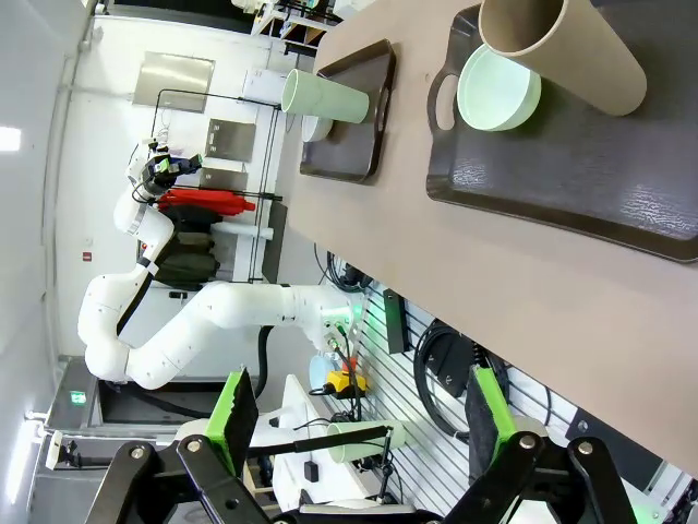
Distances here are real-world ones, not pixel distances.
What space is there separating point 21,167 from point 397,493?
3509 millimetres

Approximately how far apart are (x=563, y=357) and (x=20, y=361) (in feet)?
12.155

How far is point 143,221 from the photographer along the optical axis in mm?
927

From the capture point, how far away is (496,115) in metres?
0.382

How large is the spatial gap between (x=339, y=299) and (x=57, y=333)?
406.5cm

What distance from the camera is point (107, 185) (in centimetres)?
348.8

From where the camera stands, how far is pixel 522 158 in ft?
1.348

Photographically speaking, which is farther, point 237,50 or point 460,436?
point 237,50

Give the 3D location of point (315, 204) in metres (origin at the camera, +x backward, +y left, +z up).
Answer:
(-0.972, 0.094, 0.166)

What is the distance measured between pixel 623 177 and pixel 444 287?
289 mm

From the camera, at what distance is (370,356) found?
3.186ft

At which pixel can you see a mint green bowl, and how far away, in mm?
(497, 88), 384 mm

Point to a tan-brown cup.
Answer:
[562, 48]

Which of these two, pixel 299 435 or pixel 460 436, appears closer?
pixel 460 436

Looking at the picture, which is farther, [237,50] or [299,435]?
[237,50]

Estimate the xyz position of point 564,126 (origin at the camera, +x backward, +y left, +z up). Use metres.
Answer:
(-0.357, -0.222, 0.153)

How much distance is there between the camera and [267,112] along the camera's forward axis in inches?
158.21

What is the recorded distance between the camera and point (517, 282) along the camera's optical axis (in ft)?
1.381

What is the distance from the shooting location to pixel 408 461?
80.5 centimetres
